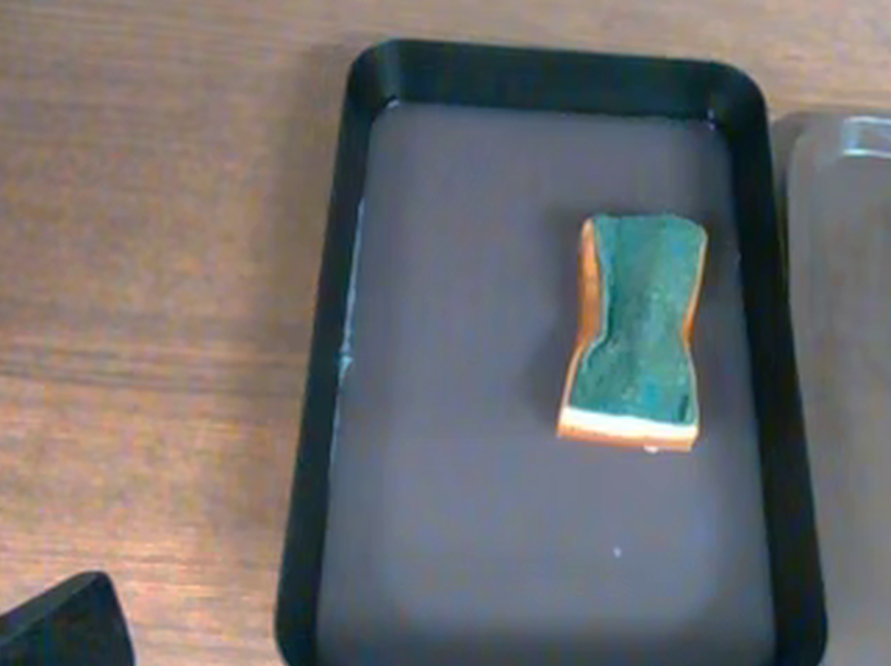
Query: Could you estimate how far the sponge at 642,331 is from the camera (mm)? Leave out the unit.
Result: 363
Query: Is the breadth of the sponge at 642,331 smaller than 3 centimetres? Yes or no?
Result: no
